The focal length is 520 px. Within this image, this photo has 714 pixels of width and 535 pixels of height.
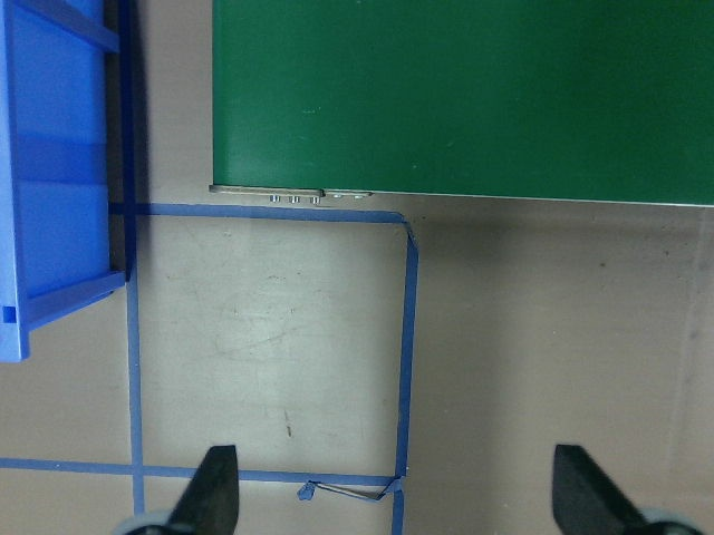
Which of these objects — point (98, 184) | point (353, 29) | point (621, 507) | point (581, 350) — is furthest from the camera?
point (581, 350)

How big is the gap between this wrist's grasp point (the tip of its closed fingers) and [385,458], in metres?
0.328

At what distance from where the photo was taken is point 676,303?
1.448 ft

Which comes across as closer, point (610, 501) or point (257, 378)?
point (610, 501)

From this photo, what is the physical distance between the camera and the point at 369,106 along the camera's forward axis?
351 mm

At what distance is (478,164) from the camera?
35.5cm

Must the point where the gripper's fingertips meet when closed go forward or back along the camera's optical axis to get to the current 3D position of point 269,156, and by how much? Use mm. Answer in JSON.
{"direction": "forward", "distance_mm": 196}

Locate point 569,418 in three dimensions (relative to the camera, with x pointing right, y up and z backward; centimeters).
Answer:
(18.6, -13.2, -45.9)

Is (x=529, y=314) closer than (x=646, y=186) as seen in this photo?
No

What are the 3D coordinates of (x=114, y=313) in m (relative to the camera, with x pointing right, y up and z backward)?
(-0.214, -0.039, -0.451)

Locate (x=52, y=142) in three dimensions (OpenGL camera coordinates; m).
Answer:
(-0.209, 0.087, -0.351)

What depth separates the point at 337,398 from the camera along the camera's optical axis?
0.460 m

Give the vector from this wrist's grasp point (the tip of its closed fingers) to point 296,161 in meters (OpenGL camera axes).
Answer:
(-0.056, 0.132, -0.196)

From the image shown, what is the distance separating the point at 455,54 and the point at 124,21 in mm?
266

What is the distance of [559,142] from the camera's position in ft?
1.156

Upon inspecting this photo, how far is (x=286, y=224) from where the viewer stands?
43.6 cm

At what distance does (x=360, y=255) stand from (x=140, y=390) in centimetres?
23.2

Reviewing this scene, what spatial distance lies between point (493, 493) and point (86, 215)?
420mm

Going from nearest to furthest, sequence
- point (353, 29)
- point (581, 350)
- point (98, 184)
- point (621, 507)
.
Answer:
point (621, 507) < point (353, 29) < point (98, 184) < point (581, 350)

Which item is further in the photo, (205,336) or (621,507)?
(205,336)

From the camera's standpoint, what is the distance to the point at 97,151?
1.352 feet

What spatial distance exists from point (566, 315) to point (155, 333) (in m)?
0.357

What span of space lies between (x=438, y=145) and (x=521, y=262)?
5.59 inches

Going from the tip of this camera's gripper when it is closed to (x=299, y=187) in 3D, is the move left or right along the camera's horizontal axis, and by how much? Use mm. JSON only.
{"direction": "left", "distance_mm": 54}

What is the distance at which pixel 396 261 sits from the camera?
44.0cm

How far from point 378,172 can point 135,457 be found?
1.127 feet

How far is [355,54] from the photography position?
0.346 m
